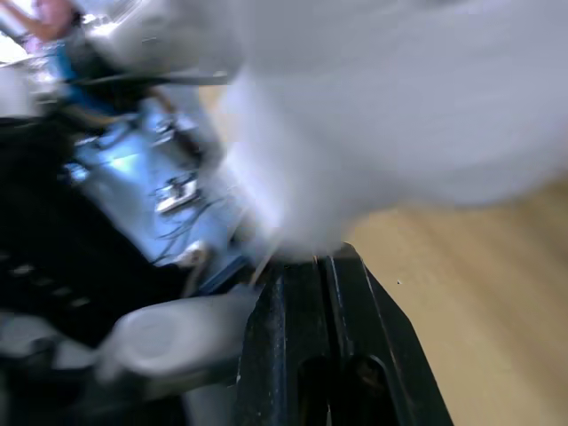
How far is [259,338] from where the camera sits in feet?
0.20

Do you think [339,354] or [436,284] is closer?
[339,354]

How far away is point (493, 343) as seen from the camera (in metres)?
0.21

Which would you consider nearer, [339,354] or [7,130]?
[339,354]

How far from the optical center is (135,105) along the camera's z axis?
0.880 ft

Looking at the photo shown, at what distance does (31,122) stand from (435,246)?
0.31 m

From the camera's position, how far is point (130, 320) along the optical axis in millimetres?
386

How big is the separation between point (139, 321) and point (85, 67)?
27.2 centimetres

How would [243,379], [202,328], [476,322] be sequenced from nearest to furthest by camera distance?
1. [243,379]
2. [476,322]
3. [202,328]

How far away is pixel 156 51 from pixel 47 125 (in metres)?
0.10

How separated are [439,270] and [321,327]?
21.2cm

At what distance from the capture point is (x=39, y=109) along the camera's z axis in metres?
0.25

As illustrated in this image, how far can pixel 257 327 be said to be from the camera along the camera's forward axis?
6.4 centimetres

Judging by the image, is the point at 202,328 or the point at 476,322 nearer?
the point at 476,322

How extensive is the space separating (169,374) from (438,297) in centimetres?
27.9

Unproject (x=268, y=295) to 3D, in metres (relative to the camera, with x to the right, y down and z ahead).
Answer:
(-0.003, 0.017, 0.069)

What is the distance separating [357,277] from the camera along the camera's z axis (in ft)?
0.23

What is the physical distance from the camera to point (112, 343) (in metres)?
0.37

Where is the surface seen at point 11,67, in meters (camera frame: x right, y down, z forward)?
(-0.208, -0.108, 0.259)

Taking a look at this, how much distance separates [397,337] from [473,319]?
0.19m

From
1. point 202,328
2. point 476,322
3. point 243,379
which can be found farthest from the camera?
point 202,328

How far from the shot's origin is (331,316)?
6.6 cm

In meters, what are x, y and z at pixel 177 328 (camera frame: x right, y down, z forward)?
(-0.121, 0.132, 0.386)
